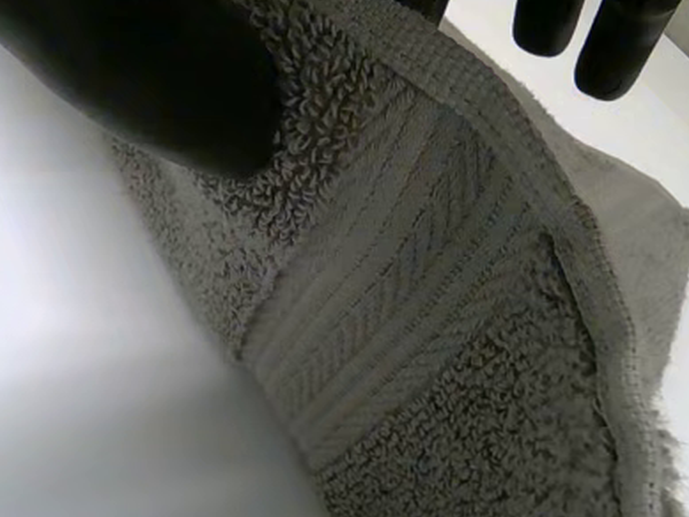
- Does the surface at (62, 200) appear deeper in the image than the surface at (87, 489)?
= yes
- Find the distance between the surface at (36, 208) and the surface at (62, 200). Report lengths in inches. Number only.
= 0.5
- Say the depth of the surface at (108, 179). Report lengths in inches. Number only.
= 13.5
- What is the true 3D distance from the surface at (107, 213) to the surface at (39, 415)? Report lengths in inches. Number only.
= 4.1
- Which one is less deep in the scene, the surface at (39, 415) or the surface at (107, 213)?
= surface at (39, 415)
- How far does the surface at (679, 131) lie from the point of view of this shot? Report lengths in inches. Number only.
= 23.1
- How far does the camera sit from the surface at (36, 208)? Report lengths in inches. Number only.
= 12.6
